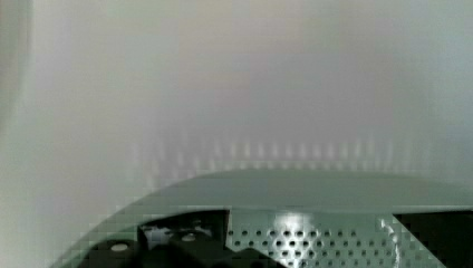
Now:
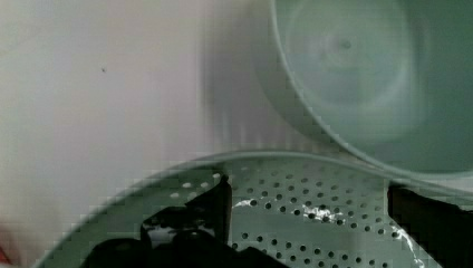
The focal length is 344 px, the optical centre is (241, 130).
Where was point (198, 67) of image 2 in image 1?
out of view
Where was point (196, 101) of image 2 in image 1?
out of view
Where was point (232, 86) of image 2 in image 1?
out of view
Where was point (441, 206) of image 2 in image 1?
on the gripper
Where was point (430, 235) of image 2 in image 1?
on the gripper
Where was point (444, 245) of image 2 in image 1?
on the gripper
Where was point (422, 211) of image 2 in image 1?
on the gripper
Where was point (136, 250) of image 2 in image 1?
on the gripper
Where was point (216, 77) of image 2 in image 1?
out of view
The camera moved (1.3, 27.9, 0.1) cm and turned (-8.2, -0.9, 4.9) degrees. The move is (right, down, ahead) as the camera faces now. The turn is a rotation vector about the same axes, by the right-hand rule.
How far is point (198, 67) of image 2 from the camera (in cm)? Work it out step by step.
Same point in image 1: out of view, so can't triangulate
Estimated depth ≈ 21.2 cm
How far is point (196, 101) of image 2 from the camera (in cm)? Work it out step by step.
Same point in image 1: out of view, so can't triangulate
Estimated depth ≈ 21.1 cm
